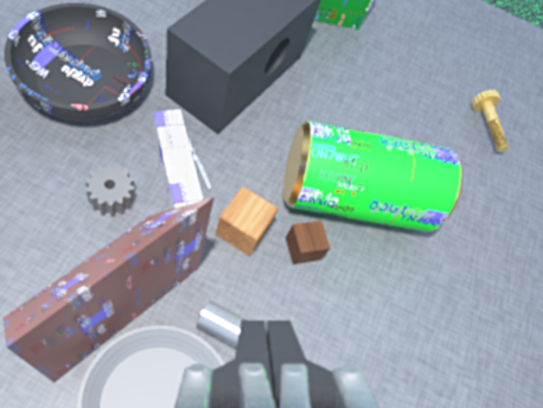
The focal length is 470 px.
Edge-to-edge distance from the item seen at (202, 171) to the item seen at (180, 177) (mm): 4 millimetres
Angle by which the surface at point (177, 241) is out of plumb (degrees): 0 degrees
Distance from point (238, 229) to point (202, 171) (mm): 73 millimetres
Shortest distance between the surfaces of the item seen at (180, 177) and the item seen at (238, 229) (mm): 13 millimetres
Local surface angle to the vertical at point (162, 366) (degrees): 90 degrees
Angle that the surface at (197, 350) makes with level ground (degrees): 52 degrees
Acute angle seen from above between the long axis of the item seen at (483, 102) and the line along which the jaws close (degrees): 85 degrees
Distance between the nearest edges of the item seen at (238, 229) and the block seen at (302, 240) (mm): 15 millimetres
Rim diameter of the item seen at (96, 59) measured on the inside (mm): 103 millimetres
